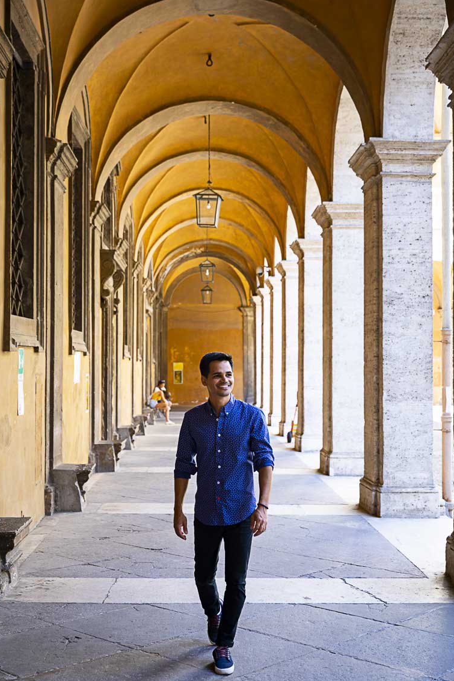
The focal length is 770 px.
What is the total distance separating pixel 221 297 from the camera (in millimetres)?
38188

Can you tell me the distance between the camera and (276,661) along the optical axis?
148 inches

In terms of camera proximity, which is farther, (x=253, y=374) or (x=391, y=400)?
(x=253, y=374)

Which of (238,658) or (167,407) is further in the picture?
(167,407)

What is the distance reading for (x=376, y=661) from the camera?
376 cm

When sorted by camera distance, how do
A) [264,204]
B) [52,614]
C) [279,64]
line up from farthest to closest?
[264,204]
[279,64]
[52,614]

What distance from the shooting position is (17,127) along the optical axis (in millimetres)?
7033

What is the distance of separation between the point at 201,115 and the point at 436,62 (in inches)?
377

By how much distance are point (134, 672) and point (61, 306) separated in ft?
17.8

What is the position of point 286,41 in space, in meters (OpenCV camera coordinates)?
(0.82, -4.13, 10.71)

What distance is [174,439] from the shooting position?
16500mm

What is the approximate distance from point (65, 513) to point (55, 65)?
4.64 m

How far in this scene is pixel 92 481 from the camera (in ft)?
32.7

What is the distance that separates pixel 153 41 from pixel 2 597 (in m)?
8.34

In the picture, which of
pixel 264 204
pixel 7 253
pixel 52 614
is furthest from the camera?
pixel 264 204

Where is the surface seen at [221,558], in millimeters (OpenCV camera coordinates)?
(-42, 1702, 6038)

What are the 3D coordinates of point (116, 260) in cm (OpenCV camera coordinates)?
(-177, -128, 1238)

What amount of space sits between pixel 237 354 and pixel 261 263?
40.1 feet

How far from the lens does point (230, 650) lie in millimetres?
3859

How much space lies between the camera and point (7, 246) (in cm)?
600

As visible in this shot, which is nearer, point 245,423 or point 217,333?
point 245,423

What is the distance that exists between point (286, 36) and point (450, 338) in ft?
15.4

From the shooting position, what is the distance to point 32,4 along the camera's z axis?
7006 mm
